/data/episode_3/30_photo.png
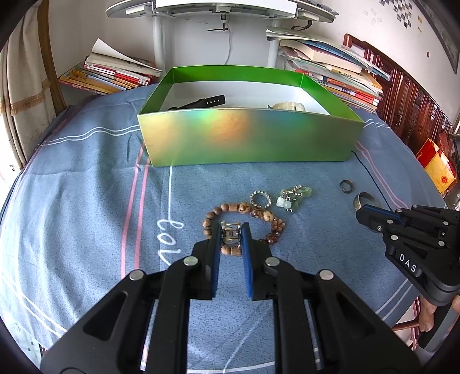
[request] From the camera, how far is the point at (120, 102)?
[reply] 12.9 inches
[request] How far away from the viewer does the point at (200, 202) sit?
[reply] 6.9 inches
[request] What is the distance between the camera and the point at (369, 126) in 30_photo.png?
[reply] 12.1 inches
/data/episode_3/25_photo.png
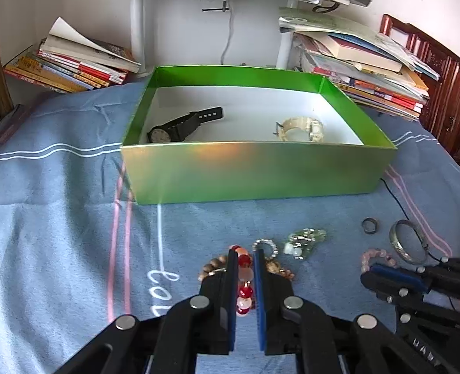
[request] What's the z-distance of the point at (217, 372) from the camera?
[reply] 5.1 inches
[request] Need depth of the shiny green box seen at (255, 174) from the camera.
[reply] 8.5 inches
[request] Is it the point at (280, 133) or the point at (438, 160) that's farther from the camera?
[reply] the point at (438, 160)
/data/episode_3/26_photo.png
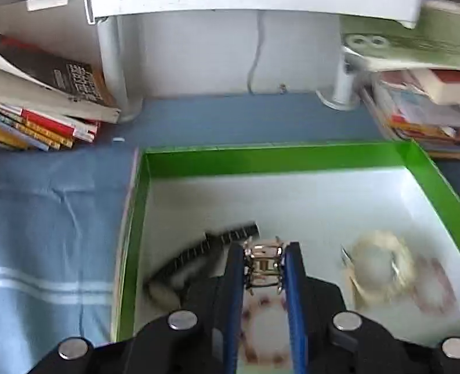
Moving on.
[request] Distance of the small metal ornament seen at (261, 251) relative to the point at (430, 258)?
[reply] 10.0 inches
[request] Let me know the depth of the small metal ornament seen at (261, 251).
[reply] 4.9 inches
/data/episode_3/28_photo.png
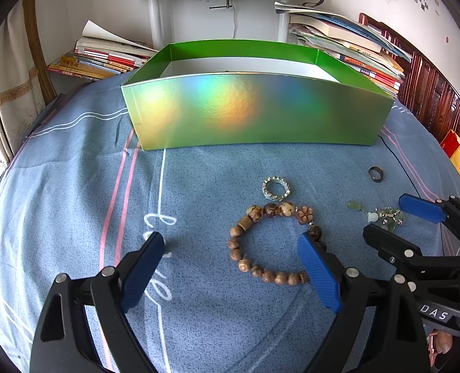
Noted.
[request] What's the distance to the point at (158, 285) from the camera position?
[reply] 3.9 inches
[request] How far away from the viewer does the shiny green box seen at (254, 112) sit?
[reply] 5.8 inches
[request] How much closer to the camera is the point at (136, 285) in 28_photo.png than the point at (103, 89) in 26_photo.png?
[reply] 16.0 inches
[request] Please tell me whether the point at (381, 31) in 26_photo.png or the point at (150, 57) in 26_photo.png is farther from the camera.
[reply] the point at (150, 57) in 26_photo.png
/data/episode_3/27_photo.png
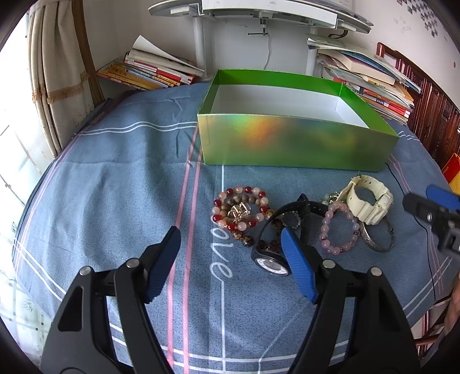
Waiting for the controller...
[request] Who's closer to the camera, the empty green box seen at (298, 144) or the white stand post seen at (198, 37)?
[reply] the empty green box
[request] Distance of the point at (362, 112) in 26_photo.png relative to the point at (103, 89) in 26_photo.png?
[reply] 15.3 inches
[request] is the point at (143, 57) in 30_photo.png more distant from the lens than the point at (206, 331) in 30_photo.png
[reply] yes
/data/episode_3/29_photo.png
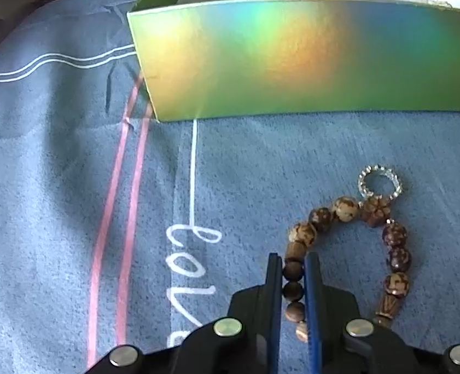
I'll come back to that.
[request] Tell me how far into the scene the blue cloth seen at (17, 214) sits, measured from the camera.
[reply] 6.8 inches
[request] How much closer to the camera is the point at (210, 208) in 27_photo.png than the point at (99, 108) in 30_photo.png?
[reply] 5.2 inches
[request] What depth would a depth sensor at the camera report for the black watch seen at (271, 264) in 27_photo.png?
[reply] 4.7 inches
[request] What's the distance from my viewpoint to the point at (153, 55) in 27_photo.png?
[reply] 13.2 inches
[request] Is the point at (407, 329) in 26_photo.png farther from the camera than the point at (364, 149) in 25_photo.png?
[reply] yes
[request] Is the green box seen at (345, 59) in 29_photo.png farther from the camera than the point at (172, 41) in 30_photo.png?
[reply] no
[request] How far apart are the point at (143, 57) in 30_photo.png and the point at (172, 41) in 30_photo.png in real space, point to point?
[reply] 4.3 inches
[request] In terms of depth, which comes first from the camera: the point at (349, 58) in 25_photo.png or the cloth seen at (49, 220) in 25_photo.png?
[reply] the cloth seen at (49, 220) in 25_photo.png
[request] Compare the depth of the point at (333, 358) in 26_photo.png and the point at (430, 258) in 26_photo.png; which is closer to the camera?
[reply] the point at (333, 358) in 26_photo.png
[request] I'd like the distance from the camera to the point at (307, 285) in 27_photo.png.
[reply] 2.5 inches
